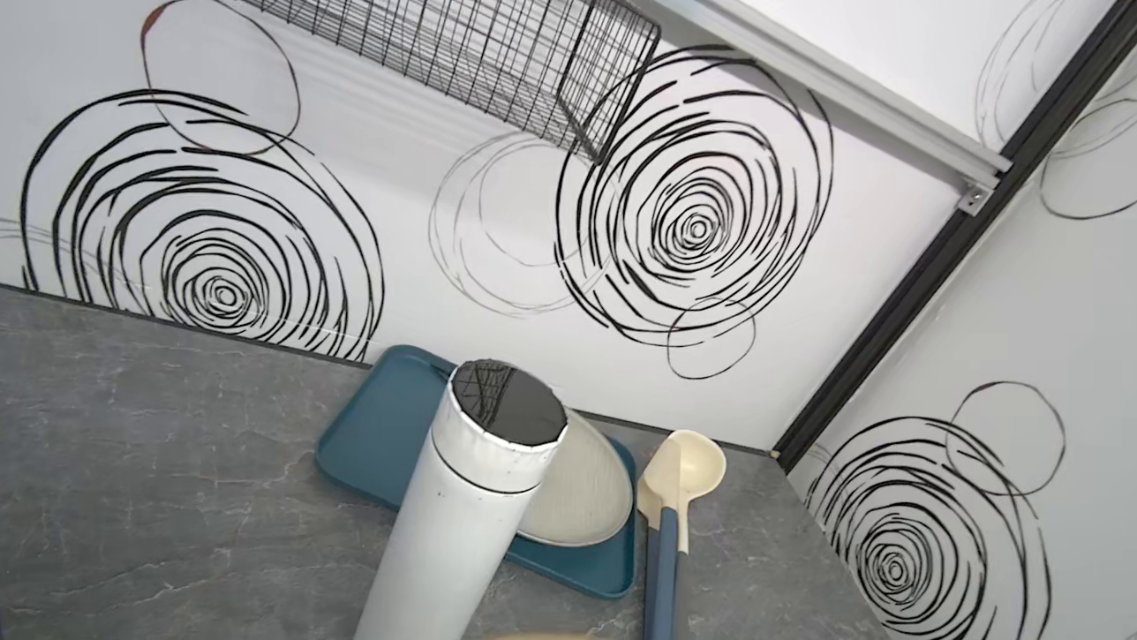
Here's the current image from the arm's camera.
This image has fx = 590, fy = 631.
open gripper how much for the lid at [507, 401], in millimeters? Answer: About 59mm
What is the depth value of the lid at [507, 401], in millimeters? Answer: About 294mm
